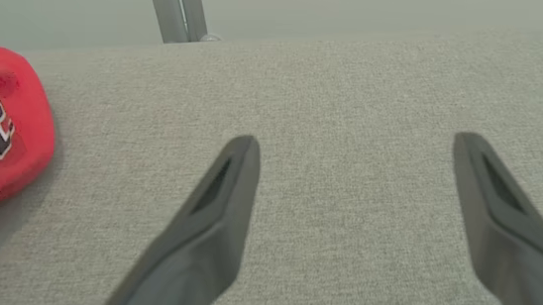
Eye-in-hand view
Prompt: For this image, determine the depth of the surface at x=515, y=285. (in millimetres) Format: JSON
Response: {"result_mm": 72}

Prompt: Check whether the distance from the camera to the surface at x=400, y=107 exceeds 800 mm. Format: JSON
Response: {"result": false}

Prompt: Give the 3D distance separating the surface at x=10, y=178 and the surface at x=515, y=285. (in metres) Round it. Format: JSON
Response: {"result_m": 0.26}

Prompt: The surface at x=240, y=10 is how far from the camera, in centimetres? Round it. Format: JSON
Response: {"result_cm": 77}

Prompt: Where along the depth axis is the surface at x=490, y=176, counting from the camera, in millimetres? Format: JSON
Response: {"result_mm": 89}

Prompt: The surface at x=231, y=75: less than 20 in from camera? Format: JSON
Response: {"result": true}

